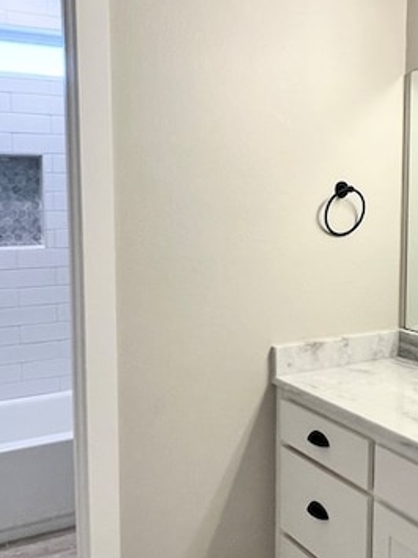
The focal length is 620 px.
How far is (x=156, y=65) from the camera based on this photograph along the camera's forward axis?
168 centimetres

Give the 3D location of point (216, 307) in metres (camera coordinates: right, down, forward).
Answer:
(0.02, 0.08, 1.84)

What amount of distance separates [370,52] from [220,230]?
80cm

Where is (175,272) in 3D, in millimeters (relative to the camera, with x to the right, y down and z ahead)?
(-95, -18, 1766)

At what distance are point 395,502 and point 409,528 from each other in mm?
66

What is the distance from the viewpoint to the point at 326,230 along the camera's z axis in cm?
198

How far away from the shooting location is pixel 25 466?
2596 mm

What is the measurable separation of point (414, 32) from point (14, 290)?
7.76 feet

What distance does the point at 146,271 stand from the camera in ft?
5.67

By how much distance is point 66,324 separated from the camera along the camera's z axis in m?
3.51

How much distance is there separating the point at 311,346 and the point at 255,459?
15.9 inches

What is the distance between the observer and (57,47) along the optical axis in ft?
11.3

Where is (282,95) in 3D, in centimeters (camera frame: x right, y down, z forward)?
(22, -56, 186)

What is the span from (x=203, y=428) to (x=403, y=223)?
983mm

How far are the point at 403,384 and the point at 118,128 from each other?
3.64ft

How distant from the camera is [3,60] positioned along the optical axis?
3262mm

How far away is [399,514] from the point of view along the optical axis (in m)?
1.46

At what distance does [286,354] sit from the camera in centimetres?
195
